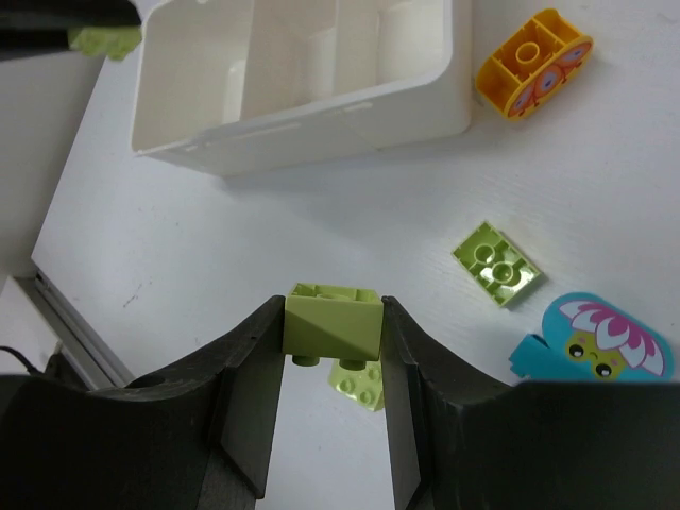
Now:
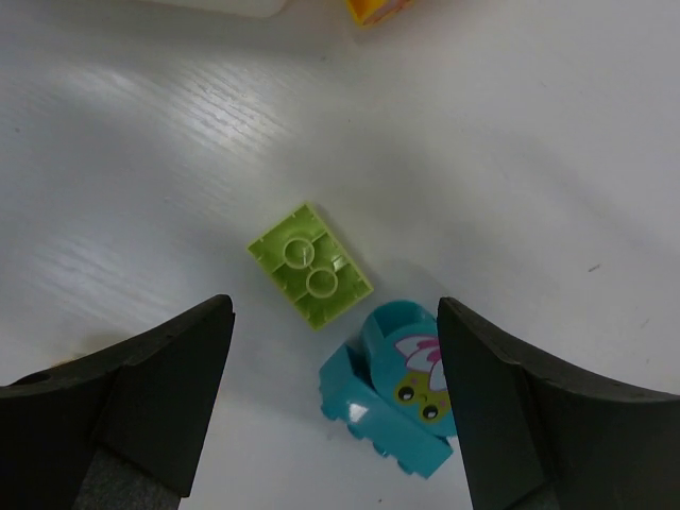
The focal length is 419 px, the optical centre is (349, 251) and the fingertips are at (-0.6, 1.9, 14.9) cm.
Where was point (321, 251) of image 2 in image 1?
[500, 251]
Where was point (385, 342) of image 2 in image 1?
[550, 307]
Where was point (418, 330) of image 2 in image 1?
[578, 296]
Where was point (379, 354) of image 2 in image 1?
[547, 316]
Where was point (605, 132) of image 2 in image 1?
out of view
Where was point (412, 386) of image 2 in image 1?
[581, 344]
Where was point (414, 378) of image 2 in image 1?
[582, 337]
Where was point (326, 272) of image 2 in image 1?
[505, 265]
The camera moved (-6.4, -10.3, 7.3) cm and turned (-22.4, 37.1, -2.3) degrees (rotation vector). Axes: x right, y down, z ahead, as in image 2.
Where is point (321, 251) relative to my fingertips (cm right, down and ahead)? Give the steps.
In image 1: (500, 251)
Lens distortion: small
With the camera's turn undone = (500, 251) rotated by (22.4, -37.1, 2.3) degrees = (219, 74)
Parallax in y = 74 − 251 = -177 px
Pixels from centre = 74 − 251 = -177 px
Depth = (focal length × move down − pixels from centre × move ahead) / parallax = (419 × (-10.3) − (-177) × 7.3) / (-177) = (-4315.7 − (-1292.1)) / (-177) = -3023.6 / (-177) = 17.1 cm
Right of the camera = (x − centre x) × depth / focal length = (321 − 349) × 17.1 / 419 = -1.1 cm
Down from the camera = (y − centre y) × depth / focal length = (251 − 251) × 17.1 / 419 = 0.0 cm
Offset = (right, down, depth) − fingertips = (-1.1, 0.0, 17.1) − (-0.6, 1.9, 14.9) = (-0.5, -1.9, 2.2) cm
Would the fingertips close on that exact spot? no
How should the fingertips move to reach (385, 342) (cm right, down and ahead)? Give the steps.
In image 1: (550, 307)
Lens distortion: small
With the camera's turn undone = (550, 307) rotated by (22.4, -37.1, 2.3) degrees = (263, 139)
Parallax in y = 139 − 342 = -203 px
Pixels from centre = 139 − 251 = -112 px
Depth = (focal length × move down − pixels from centre × move ahead) / parallax = (419 × (-10.3) − (-112) × 7.3) / (-203) = (-4315.7 − (-817.6)) / (-203) = -3498.1 / (-203) = 17.2 cm
Right of the camera = (x − centre x) × depth / focal length = (385 − 349) × 17.2 / 419 = 1.5 cm
Down from the camera = (y − centre y) × depth / focal length = (342 − 251) × 17.2 / 419 = 3.7 cm
Offset = (right, down, depth) − fingertips = (1.5, 3.7, 17.2) − (-0.6, 1.9, 14.9) = (2.1, 1.8, 2.3) cm
Would the fingertips close on that exact spot? no
